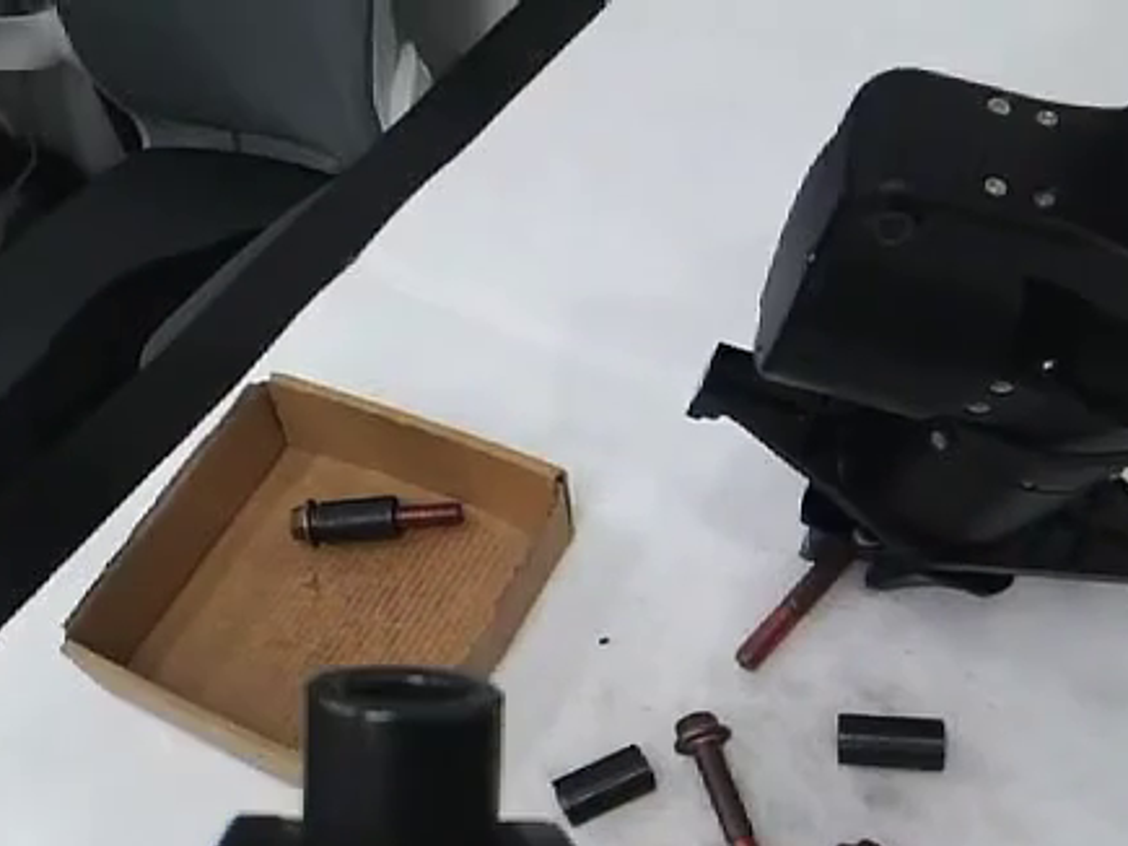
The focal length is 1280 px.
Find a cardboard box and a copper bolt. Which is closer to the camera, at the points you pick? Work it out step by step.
Cardboard box: at (211, 621), depth: about 54.4 cm
Copper bolt: at (833, 559), depth: about 47.4 cm
Depths: 47.4 < 54.4
Closer to the camera: copper bolt
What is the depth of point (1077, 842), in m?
0.409
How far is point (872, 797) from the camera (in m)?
0.433
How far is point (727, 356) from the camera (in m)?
0.386
